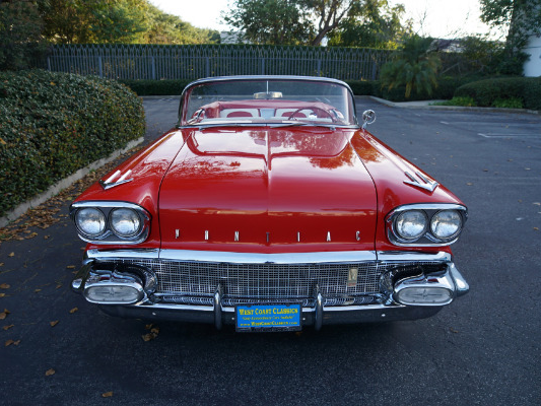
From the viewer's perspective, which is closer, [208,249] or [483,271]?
[208,249]

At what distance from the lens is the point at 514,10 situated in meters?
17.9

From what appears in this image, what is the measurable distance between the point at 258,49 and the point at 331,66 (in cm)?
346

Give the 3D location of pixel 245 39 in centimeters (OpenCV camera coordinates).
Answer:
(-149, -960, 2494)

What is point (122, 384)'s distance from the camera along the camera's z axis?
2.21 m

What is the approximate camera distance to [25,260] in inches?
142

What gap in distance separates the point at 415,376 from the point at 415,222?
844mm

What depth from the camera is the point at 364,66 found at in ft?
65.8

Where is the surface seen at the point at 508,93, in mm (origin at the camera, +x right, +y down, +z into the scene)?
(8604, -3957, 15633)

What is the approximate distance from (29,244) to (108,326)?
1.72 metres

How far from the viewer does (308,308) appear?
215 cm

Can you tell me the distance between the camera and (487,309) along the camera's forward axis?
2.97 m

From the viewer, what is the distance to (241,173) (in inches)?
90.3

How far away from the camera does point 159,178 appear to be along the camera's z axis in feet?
7.50

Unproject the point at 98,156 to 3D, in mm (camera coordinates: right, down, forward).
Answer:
(-2592, -698, 6385)

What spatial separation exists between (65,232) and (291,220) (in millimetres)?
2966

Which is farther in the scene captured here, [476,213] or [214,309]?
[476,213]

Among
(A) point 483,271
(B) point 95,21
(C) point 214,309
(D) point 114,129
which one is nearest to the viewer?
(C) point 214,309

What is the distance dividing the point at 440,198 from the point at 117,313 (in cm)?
178

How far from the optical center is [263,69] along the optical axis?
19.4 m

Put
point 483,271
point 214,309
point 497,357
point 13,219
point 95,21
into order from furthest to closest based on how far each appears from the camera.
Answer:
point 95,21 > point 13,219 > point 483,271 > point 497,357 > point 214,309

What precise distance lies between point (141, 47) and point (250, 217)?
1899cm
